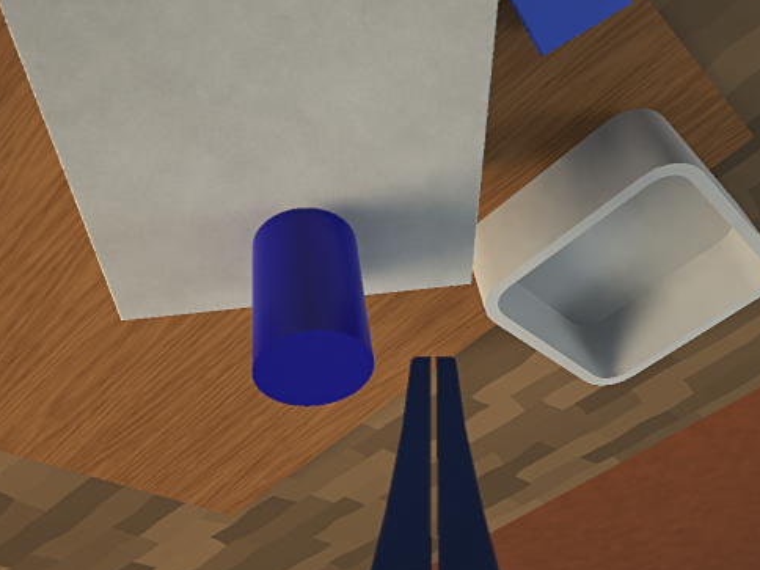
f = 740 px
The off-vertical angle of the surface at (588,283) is 90 degrees.
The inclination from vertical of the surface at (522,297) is 1 degree.
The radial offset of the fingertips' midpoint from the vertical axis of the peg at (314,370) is 5.4cm.
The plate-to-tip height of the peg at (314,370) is 4.9cm.
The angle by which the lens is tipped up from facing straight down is 46 degrees.
